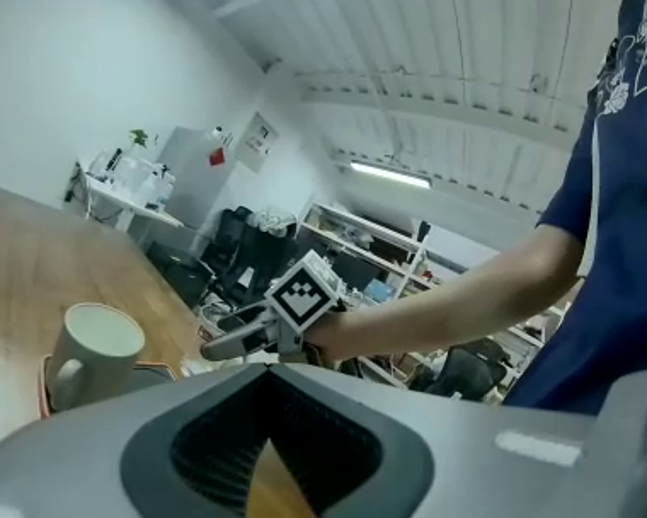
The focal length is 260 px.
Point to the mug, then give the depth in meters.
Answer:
[96, 350], 0.165 meters

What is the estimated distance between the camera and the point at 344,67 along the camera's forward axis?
2567 millimetres

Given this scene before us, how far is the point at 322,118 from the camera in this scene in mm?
3707

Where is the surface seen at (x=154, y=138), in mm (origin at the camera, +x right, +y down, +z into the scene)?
(-1722, -1273, 2132)

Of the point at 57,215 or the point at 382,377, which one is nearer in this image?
the point at 57,215

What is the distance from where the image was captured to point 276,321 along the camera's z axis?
298 millimetres

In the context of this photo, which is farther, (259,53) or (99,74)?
(259,53)

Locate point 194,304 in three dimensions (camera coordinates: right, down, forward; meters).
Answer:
(-1.089, 0.407, 2.014)

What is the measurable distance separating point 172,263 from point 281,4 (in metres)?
2.746

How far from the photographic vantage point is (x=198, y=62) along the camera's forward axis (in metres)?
2.150

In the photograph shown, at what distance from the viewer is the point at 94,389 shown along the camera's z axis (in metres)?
0.170

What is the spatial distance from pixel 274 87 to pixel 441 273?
366.4cm

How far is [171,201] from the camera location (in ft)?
6.762

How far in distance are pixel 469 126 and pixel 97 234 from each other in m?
3.022

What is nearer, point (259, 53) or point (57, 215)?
point (57, 215)

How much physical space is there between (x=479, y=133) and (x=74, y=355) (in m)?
3.448

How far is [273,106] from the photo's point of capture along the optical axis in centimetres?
307.6

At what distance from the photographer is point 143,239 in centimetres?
194.9
